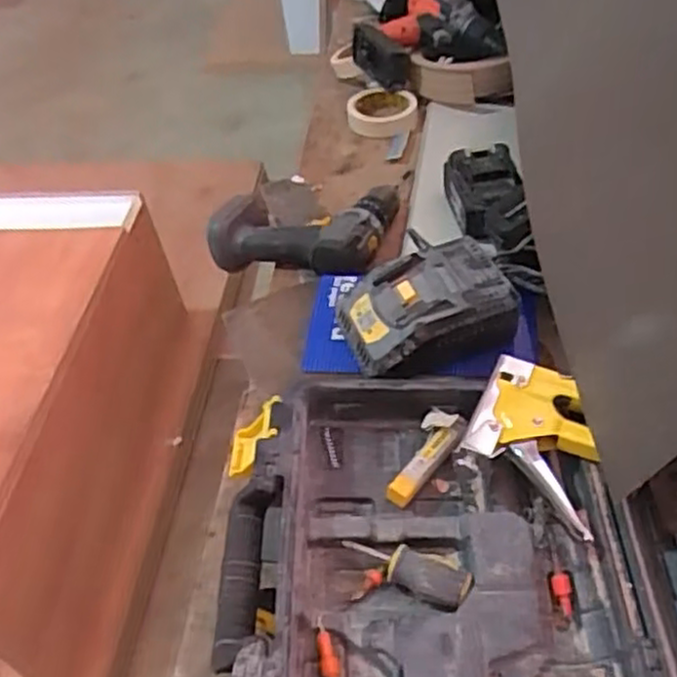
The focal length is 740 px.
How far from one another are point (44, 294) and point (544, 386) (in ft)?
3.616

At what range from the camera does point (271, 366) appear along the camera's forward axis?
761mm

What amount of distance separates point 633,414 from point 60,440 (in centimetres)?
132.7

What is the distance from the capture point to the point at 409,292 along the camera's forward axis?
65.8 cm

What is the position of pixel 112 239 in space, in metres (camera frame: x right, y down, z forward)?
(-0.441, -0.192, 1.543)

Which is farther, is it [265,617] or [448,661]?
[265,617]

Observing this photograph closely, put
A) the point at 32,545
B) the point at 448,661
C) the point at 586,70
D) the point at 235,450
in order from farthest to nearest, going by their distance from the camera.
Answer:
the point at 32,545 > the point at 586,70 > the point at 235,450 > the point at 448,661

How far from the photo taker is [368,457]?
0.627 meters

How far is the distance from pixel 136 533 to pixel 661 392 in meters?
1.357

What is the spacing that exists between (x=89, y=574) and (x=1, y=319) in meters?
0.548

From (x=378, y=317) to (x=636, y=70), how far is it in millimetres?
583

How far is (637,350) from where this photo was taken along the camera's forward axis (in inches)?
20.38

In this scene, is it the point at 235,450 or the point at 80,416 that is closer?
the point at 235,450

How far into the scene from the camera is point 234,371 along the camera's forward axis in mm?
1913

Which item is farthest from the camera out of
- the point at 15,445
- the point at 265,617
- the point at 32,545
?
the point at 32,545

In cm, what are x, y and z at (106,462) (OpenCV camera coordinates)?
(-48.3, 26.5, 161.0)

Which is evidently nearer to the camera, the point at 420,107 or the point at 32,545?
the point at 420,107

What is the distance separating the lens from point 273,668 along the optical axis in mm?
457

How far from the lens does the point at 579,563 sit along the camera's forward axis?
1.740 feet

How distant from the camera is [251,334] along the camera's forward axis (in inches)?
31.03

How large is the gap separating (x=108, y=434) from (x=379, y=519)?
116.0cm

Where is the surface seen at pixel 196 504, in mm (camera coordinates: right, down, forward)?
(-319, 379, 1708)

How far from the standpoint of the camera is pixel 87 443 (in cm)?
159.9
